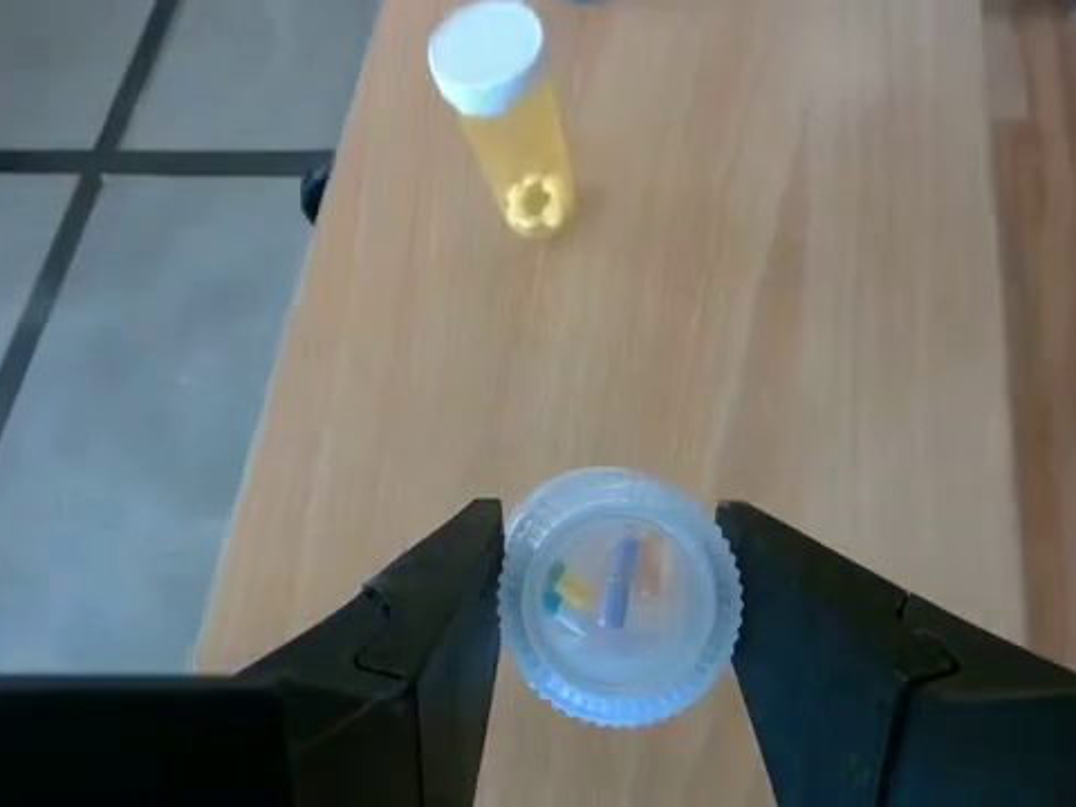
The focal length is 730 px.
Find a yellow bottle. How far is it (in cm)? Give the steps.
Position in the image: (503, 117)
Edge pixels: (462, 128), (557, 109)
Size in the image = √((557 - 462)² + (128 - 109)²) = 97 px
Physical size ≈ 2.2 cm
Depth = focal length × physical size / size in the image = 730 × 2.2 / 97 = 16.6 cm
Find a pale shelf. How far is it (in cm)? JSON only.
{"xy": [799, 292], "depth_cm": 18.5}
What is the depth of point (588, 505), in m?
0.094
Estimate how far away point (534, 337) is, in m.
0.193
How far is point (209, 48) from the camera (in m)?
1.728
